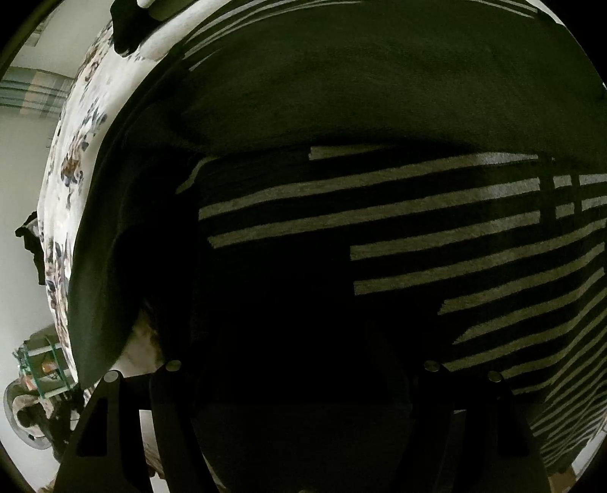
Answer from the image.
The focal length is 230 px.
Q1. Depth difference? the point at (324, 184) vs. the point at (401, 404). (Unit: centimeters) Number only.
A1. 4.8

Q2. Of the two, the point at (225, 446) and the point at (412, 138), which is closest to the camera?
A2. point at (225, 446)

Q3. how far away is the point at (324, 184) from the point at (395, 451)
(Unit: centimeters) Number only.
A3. 11.0

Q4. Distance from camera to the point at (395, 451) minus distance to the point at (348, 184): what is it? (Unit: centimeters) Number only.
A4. -5.4

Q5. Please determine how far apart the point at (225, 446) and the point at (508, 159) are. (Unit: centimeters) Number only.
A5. 16.6

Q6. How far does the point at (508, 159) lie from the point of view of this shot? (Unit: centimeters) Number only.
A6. 8.2

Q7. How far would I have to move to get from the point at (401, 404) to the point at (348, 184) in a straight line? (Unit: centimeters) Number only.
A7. 9.1

